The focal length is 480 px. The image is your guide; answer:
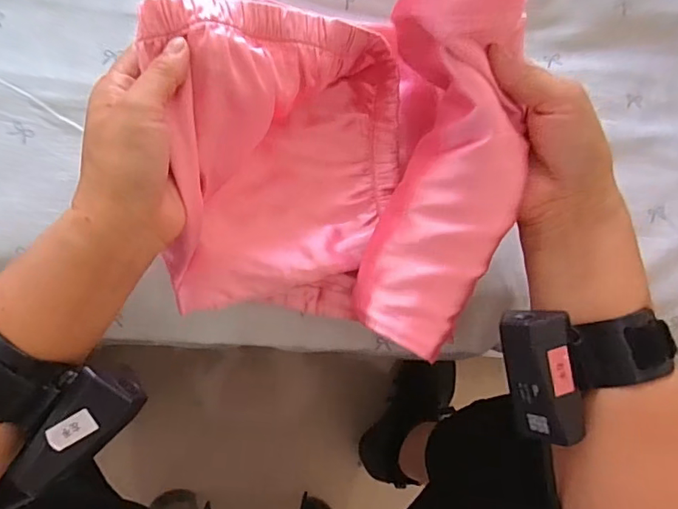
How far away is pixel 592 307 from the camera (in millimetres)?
279

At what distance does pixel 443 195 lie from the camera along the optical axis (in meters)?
0.292

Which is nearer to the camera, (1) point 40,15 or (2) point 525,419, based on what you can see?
(2) point 525,419

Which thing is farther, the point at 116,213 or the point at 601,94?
the point at 601,94

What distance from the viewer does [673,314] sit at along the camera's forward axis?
398 millimetres

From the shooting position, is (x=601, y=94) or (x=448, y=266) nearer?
(x=448, y=266)

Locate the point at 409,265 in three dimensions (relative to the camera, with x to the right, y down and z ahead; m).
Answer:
(0.041, 0.007, 0.299)

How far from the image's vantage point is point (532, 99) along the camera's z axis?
11.06 inches

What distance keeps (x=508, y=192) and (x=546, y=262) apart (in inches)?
1.88

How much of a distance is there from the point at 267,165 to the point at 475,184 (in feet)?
0.464

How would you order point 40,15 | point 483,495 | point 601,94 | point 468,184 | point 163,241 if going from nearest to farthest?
point 163,241, point 468,184, point 40,15, point 601,94, point 483,495

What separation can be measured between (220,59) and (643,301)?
263 mm

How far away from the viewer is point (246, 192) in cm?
33.0

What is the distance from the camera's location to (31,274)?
0.212 meters

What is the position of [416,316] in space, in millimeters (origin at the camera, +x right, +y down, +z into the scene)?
(45, 37, 295)

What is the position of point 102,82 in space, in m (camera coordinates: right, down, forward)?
(-0.128, -0.093, 0.249)

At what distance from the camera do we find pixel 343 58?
322mm

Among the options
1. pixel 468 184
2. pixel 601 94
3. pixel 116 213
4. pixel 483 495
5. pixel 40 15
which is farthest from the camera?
pixel 483 495

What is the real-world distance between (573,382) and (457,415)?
30.5 centimetres

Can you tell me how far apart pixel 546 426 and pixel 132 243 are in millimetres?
237

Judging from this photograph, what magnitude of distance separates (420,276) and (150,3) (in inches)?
8.39

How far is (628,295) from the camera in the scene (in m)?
0.279

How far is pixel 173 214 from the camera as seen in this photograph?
255 mm
